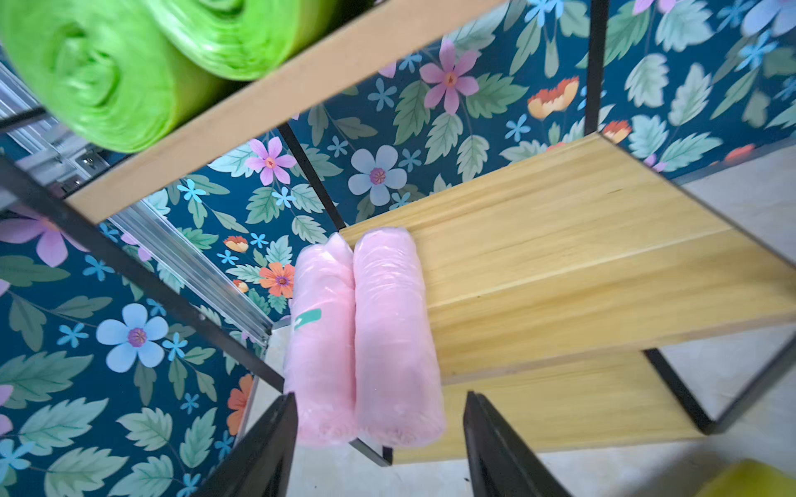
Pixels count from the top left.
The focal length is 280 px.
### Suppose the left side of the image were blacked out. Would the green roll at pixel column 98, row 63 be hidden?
yes

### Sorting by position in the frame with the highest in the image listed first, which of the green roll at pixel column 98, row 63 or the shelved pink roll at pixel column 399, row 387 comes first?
the green roll

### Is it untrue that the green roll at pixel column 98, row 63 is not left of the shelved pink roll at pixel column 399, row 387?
yes

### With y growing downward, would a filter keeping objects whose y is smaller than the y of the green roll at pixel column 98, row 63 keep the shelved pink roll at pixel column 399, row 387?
no

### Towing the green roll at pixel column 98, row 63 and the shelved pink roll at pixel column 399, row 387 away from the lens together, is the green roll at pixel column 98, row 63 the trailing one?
yes

